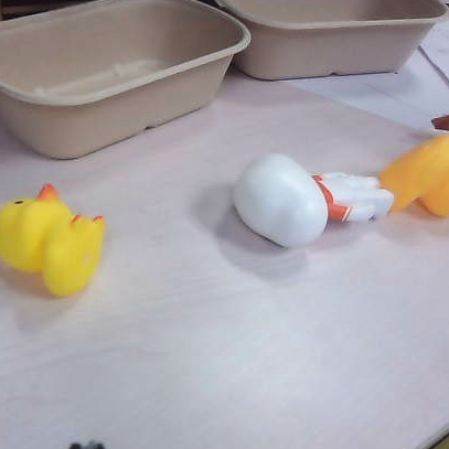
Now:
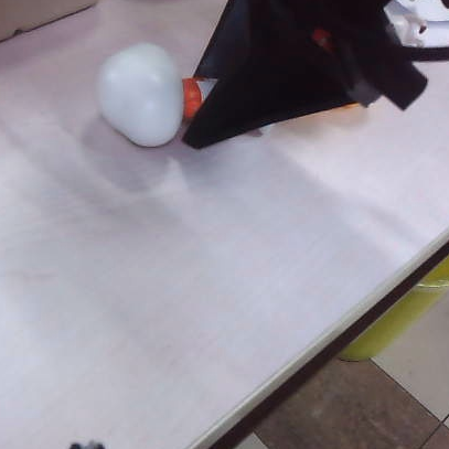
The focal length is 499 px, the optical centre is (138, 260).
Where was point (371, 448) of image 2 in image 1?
out of view
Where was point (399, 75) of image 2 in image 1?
moved
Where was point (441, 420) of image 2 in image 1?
out of view
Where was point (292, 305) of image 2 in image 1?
[394, 411]
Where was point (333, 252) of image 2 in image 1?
[434, 361]
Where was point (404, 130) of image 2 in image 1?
out of view
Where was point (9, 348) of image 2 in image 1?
[128, 420]
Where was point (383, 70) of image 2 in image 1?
moved
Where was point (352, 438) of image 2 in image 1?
out of view
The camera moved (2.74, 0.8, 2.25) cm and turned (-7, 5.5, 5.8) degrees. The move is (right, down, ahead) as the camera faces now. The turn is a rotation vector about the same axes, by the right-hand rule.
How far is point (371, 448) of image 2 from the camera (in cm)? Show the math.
Match in image 1: out of view, so can't triangulate
Depth ≈ 87.5 cm
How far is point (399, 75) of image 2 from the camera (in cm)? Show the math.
Match in image 1: it moved, so can't triangulate
Depth ≈ 15.2 cm
